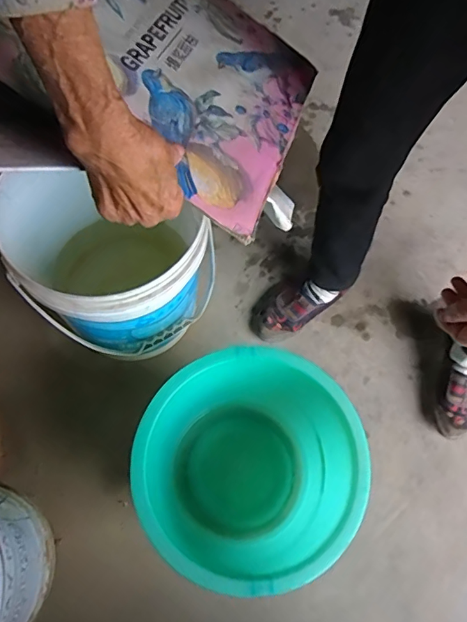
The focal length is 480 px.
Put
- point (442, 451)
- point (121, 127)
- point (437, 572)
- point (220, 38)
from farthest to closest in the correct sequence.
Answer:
1. point (442, 451)
2. point (437, 572)
3. point (220, 38)
4. point (121, 127)

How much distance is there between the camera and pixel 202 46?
1.862ft

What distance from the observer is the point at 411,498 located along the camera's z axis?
856 millimetres

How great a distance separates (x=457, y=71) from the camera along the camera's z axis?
1.713ft

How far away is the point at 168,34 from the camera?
1.782 feet

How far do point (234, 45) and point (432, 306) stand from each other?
662 mm

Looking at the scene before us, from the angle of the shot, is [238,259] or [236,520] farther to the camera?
[238,259]

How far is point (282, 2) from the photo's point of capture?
1.302 meters

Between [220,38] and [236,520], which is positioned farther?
[236,520]

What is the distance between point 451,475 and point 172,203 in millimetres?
755

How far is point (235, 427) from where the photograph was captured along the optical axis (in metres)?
0.881

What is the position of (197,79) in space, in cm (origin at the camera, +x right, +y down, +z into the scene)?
(-4.1, -26.2, 53.7)

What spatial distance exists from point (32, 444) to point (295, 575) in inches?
20.57

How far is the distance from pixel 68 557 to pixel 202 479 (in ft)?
0.819

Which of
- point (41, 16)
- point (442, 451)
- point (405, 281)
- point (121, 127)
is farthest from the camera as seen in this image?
point (405, 281)

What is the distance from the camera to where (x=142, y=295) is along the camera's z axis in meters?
0.629

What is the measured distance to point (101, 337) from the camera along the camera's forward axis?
772mm

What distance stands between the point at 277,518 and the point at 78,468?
1.182ft

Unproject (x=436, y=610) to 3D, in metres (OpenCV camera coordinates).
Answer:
(0.335, 0.494, 0.791)

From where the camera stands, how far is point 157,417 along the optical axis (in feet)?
2.088

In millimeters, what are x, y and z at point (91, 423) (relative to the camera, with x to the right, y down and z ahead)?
(-265, 210, 889)

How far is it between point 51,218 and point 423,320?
0.736 metres

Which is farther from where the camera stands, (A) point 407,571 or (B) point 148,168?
(A) point 407,571
